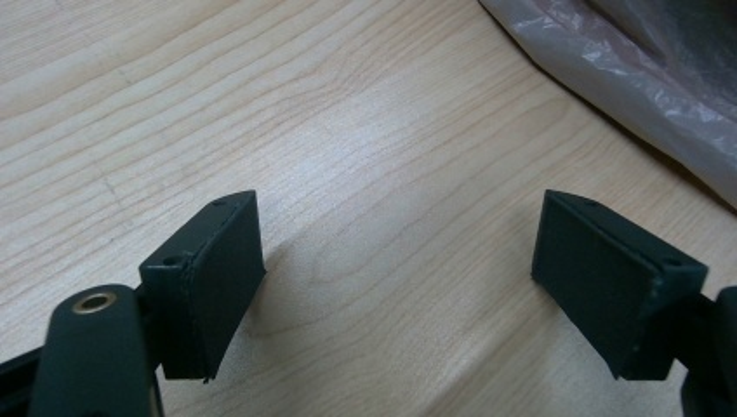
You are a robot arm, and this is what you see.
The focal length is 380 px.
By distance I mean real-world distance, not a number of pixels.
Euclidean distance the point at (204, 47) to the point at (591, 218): 14.1 cm.
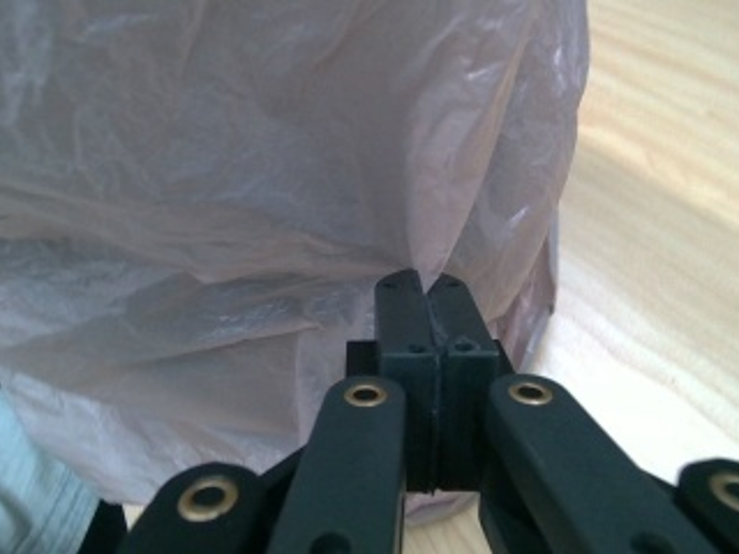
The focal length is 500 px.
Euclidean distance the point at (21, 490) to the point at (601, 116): 44.8 cm.
